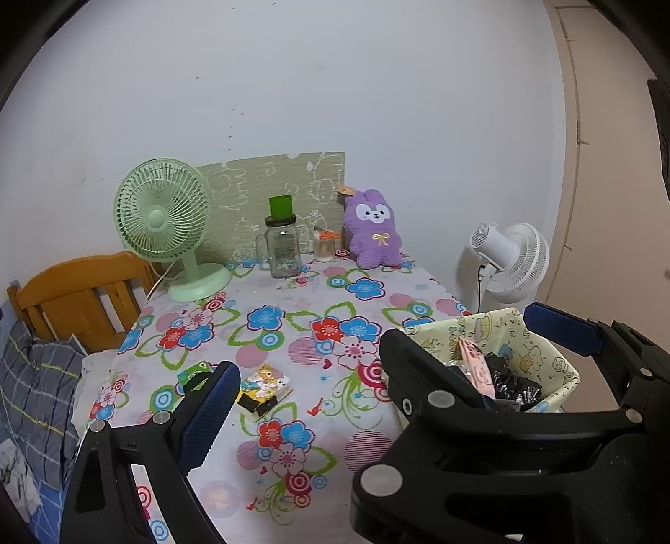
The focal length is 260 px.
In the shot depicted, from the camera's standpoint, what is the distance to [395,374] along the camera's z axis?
0.265 feet

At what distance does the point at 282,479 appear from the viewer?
0.703 feet

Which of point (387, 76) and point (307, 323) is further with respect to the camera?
point (387, 76)

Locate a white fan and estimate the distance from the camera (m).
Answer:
(511, 260), 0.677 m

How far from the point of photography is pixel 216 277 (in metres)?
0.568

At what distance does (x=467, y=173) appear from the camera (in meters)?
0.712

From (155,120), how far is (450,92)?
844 millimetres

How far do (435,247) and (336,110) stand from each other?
53.9 cm

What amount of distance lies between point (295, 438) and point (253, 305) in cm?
30.3

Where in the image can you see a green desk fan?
[168,226]

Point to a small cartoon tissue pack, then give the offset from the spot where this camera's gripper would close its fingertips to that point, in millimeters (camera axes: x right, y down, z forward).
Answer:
(264, 387), offset (-92, 85, 170)

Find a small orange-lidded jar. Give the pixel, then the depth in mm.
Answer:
[325, 247], 647 mm

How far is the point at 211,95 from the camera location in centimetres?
44.4

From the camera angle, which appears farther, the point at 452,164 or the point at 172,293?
the point at 452,164

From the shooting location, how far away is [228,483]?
20.2 cm

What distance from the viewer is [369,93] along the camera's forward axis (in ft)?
1.751

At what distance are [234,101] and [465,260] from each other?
0.921 metres

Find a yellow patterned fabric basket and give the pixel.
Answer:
[557,360]

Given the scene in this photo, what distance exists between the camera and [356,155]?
24.49 inches

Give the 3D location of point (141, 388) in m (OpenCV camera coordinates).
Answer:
(-0.308, 0.152, 0.298)

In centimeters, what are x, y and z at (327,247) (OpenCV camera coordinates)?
(-2.6, -11.3, 64.9)

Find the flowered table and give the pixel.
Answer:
(293,301)

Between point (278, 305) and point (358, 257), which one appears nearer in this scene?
point (278, 305)
